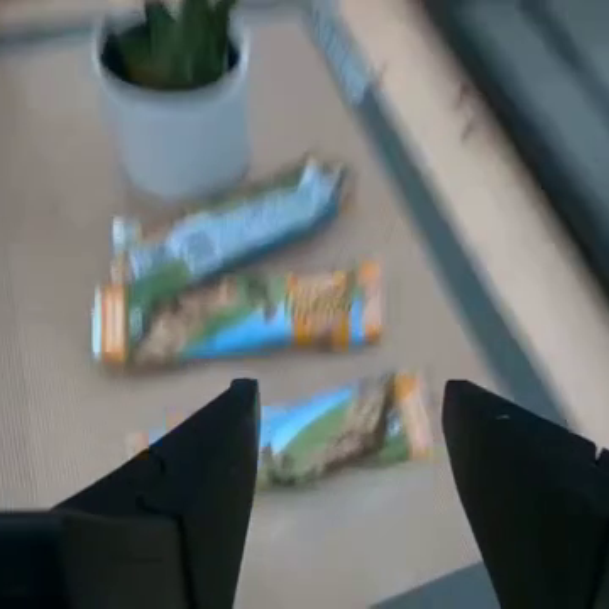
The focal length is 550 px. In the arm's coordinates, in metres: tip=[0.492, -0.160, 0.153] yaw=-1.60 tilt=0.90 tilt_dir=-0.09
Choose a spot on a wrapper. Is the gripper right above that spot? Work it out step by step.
Wrapper: pixel (254, 312)
Going straight down, the gripper lands at: (297, 527)
Gap right in the picture ≈ -0.023 m
Gap up in the picture ≈ 0.090 m
Picture right, in the arm's axes = (cos(yaw), sin(yaw)) = (cos(-1.60), sin(-1.60)) = (-0.029, -1.000)
Picture up, in the arm's axes = (-sin(yaw), cos(yaw)) = (1.000, -0.029)
Move = gap right × picture right + gap up × picture up = -0.023 × (-0.029, -1.000) + 0.090 × (1.000, -0.029) = (0.091, 0.020) m
Target = tip + move = (0.492, -0.160) + (0.091, 0.020) = (0.583, -0.140) m
Length of the move = √(0.091² + 0.020²) = 0.093 m
Lined up (within 0.02 m)? 0.093 ≥ 0.02, so no
